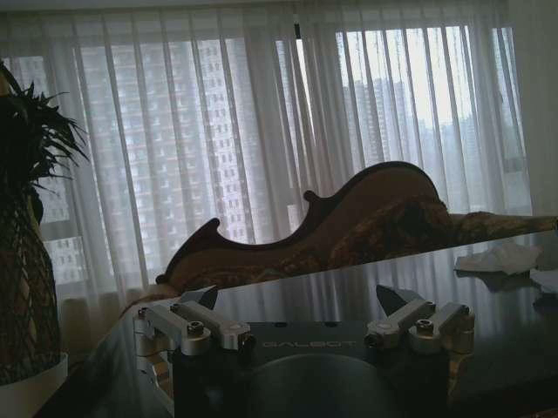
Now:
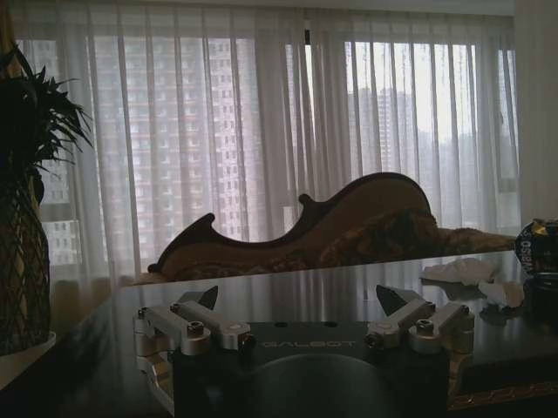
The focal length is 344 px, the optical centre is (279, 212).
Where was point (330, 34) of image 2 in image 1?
[320, 26]
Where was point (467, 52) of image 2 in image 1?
[461, 33]
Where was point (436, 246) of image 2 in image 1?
[449, 233]
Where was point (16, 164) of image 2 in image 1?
[12, 184]
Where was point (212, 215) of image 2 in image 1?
[217, 220]
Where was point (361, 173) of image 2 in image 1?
[363, 165]
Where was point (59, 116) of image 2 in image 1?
[52, 131]
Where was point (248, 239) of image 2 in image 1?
[254, 241]
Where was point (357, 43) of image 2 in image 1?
[348, 33]
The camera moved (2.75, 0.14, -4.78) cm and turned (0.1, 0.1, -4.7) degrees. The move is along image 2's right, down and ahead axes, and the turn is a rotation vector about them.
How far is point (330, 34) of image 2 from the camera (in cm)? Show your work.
Same point in image 1: (320, 26)
Lens distortion: small
Without the rotation = (320, 26) rotated by (-0.1, -0.1, 4.7) degrees = (334, 31)
Parallax in x = 334 - 330 = 4 px, too small to triangulate
Depth ≈ 261.2 cm
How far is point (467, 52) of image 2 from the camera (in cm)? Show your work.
Same point in image 1: (461, 33)
Lens distortion: small
Without the rotation = (461, 33) rotated by (-0.1, -0.1, 4.7) degrees = (474, 49)
Parallax in x = 474 - 467 = 7 px, too small to triangulate
Depth ≈ 282.2 cm
